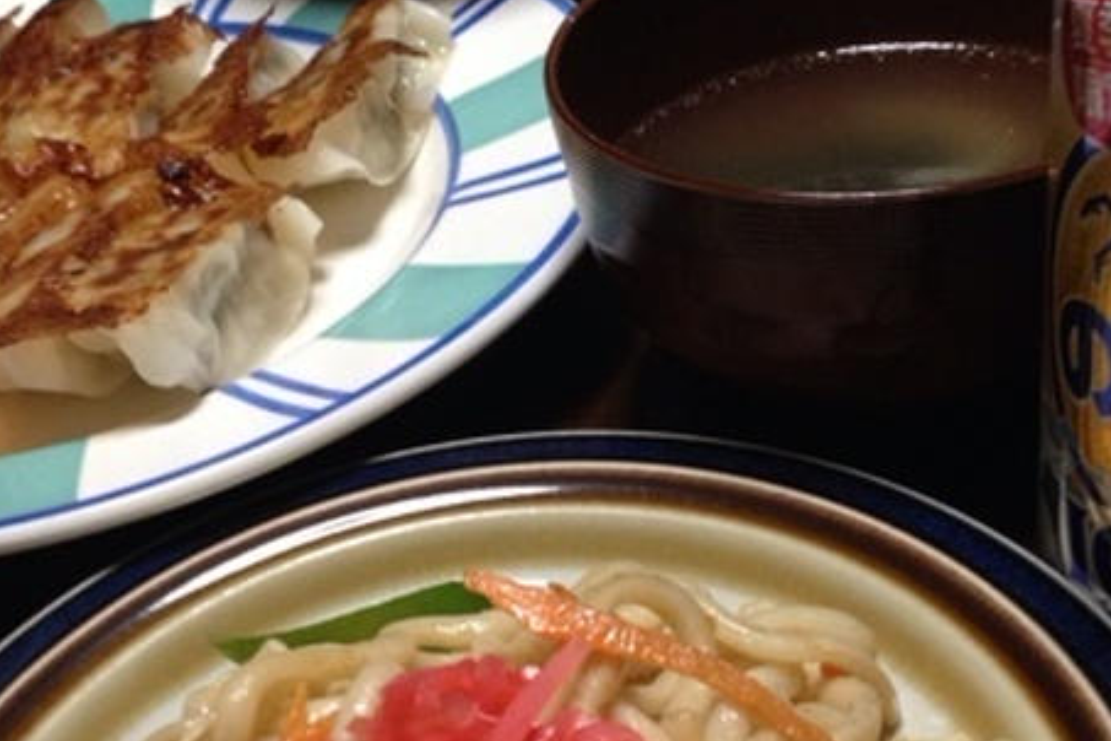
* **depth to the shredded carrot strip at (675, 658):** 45.9 centimetres
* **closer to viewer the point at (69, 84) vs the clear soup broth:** the clear soup broth
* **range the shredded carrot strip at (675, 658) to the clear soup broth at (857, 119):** 14.9 centimetres
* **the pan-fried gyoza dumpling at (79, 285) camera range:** 59.3 centimetres
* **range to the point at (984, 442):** 54.1 centimetres
